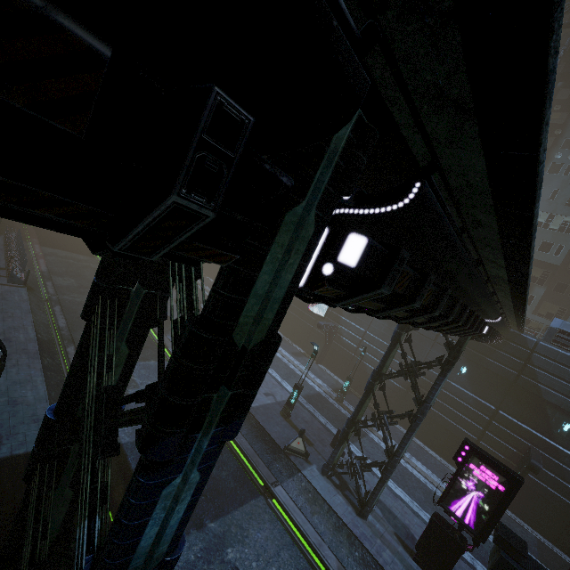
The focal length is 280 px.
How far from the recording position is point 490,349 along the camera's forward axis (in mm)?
22797

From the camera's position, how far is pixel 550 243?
3256 cm

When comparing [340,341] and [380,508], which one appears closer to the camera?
[380,508]

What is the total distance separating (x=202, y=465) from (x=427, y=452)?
26710mm

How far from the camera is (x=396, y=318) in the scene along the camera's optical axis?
573cm

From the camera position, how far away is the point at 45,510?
4613 millimetres

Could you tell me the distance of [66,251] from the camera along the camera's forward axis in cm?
3409

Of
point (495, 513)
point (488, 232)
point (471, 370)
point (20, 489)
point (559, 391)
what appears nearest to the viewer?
point (488, 232)

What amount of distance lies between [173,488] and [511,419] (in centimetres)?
2692

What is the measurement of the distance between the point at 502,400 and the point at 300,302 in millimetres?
21186

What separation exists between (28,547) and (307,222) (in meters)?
6.17

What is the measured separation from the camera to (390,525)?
1444 centimetres

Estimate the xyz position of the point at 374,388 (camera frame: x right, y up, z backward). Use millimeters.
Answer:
(4888, -5666, -15562)

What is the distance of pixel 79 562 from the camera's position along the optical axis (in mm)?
3137

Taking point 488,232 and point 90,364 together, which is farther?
point 488,232

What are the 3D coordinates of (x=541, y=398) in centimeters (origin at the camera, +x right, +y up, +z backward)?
(1857, -821, -2059)

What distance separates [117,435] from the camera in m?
3.51

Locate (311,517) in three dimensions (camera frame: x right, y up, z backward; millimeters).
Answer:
(1275, -11300, -13828)

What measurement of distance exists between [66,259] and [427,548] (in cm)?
3902

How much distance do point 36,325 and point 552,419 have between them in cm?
3536

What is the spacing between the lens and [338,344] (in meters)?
31.3

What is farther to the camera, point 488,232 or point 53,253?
point 53,253

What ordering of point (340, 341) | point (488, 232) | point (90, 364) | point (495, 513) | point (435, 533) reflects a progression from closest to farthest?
1. point (90, 364)
2. point (488, 232)
3. point (495, 513)
4. point (435, 533)
5. point (340, 341)
